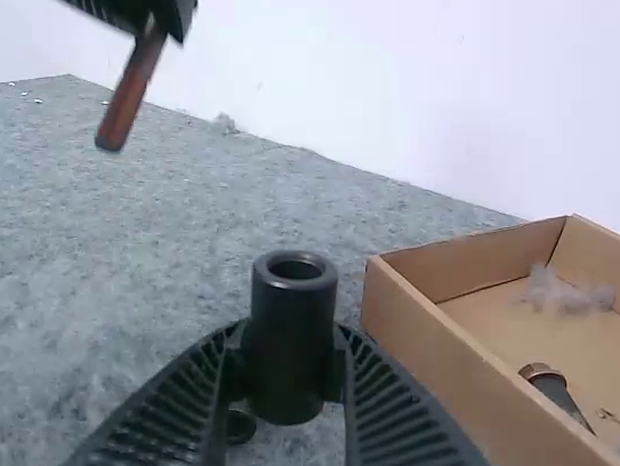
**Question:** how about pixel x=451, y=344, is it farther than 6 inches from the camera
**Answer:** Yes.

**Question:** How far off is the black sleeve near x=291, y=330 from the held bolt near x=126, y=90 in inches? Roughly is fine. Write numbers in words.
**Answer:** Four inches.

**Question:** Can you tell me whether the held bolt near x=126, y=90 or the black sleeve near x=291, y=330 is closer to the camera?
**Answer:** The black sleeve.

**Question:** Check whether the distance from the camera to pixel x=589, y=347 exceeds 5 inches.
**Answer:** Yes.

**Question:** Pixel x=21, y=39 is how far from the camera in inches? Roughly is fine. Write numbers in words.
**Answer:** Twenty-eight inches.

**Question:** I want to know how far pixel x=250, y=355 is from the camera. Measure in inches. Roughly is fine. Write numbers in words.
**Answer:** Five inches.

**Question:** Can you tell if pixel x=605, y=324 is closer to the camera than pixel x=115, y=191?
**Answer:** Yes.

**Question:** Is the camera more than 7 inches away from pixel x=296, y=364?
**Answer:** No.

